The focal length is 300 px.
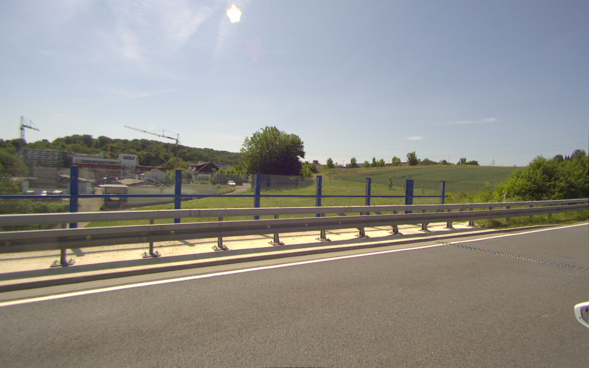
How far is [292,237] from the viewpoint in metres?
7.49

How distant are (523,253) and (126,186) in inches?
2942

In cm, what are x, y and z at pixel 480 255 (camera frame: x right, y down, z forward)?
(394, 143, 649)

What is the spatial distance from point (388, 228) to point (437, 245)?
184cm

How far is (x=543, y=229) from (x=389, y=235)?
22.0 ft

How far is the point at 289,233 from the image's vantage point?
25.8 feet

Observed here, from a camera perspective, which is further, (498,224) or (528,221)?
(528,221)

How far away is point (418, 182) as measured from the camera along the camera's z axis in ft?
220

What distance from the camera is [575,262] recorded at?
19.7ft

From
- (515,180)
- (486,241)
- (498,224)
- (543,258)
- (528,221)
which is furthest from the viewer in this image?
(515,180)

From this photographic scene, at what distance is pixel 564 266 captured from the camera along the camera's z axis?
5683 millimetres

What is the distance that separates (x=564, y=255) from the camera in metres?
6.52

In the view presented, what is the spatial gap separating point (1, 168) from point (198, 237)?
3490cm

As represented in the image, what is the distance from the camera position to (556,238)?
879 cm

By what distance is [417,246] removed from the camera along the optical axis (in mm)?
7431

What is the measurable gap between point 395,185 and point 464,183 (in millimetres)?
13670

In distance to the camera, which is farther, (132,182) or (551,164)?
(132,182)

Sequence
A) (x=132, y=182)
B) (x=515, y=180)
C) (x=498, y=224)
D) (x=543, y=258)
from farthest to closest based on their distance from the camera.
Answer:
(x=132, y=182) → (x=515, y=180) → (x=498, y=224) → (x=543, y=258)

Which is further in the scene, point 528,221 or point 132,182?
point 132,182

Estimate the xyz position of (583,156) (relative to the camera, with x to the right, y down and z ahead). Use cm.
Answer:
(4672, -467, 4916)

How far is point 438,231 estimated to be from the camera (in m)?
9.24

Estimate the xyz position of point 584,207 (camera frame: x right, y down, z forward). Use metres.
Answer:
(16.68, 1.17, 17.49)

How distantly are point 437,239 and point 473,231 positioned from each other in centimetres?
227
